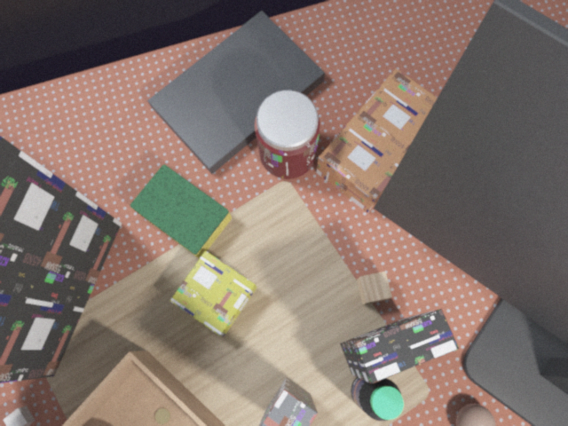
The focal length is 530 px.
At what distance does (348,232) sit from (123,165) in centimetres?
31.6

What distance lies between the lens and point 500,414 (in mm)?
630

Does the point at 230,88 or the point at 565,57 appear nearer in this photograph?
the point at 565,57

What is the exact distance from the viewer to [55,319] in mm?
601

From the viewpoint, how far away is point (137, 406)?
2.086 ft

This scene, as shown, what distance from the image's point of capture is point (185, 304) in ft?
2.07

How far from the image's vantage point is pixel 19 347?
541 mm

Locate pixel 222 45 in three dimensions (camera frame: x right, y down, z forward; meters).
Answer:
(-0.086, -0.232, 0.730)

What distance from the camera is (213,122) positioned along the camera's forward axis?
702 millimetres

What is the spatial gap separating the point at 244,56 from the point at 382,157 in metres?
0.24

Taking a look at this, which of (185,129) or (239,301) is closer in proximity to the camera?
(239,301)

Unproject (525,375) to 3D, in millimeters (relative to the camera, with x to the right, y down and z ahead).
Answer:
(290, 195, 631)

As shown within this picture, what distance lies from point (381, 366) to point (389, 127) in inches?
11.96

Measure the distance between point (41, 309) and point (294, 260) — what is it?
299 millimetres

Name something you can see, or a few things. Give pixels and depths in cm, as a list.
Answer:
- cube [374,287]: 63.7 cm
- sponge [181,210]: 65.9 cm
- box [375,140]: 65.1 cm

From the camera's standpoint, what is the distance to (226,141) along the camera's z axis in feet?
2.28

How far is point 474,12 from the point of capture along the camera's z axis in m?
0.77
